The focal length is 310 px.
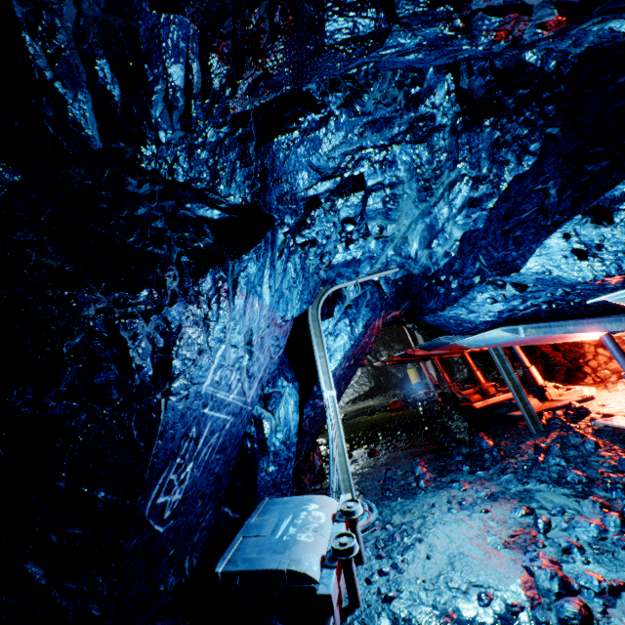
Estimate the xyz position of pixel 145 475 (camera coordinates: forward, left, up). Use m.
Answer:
(2.66, 1.42, -1.38)

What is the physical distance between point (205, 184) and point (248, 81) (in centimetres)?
200

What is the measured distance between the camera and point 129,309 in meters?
2.20

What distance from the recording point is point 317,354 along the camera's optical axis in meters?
5.14

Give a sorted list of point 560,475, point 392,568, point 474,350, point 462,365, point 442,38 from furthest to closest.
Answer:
point 462,365 → point 474,350 → point 560,475 → point 392,568 → point 442,38

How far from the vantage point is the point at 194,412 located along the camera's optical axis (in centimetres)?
309

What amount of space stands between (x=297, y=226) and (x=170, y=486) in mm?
3083

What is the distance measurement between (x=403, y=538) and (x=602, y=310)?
163 inches

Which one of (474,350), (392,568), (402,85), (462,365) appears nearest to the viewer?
(402,85)

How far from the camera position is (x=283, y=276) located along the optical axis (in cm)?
405

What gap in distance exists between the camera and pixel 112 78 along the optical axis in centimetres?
112

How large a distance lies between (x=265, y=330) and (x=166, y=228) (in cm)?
185

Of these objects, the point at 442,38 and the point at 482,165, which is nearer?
the point at 442,38

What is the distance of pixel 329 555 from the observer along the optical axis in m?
3.14

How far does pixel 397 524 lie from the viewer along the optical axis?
4.34 metres

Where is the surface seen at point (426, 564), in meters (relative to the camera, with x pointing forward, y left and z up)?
(3.41, -1.24, -2.75)

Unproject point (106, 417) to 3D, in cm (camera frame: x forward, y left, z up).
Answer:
(245, 161, -82)

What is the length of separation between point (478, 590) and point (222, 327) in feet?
11.4

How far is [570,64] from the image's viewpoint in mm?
2676

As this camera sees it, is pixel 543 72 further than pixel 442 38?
Yes

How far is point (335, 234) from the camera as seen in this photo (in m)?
4.15

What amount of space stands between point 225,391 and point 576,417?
21.5 ft

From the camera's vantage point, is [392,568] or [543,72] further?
[392,568]
